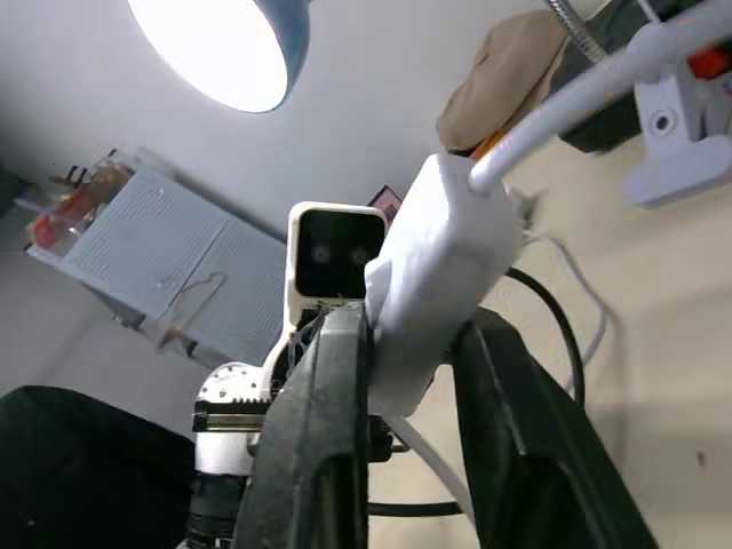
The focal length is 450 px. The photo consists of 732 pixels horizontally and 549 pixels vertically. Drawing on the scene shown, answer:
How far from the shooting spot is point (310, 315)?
0.220m

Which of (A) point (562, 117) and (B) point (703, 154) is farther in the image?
(B) point (703, 154)

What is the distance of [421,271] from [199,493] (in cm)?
29.8

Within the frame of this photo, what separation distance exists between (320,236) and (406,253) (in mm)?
147

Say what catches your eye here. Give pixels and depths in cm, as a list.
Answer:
- switch (429, 285): 7.5 cm

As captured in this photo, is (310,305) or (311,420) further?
(310,305)

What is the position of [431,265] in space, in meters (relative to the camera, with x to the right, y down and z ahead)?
(0.012, -0.001, 0.073)

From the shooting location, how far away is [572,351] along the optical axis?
0.262m

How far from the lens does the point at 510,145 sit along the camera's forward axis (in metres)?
0.070

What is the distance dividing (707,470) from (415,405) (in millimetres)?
158

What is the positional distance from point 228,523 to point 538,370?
0.292 m

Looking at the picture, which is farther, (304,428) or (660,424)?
(660,424)

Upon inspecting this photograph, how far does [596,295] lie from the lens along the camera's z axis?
0.302 meters

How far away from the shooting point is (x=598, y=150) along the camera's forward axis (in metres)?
0.420

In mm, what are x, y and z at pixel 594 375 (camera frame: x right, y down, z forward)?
(137, 60, 263)

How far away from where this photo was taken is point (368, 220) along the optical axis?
0.749 feet

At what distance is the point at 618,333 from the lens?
0.869 feet

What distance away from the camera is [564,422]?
0.062 meters
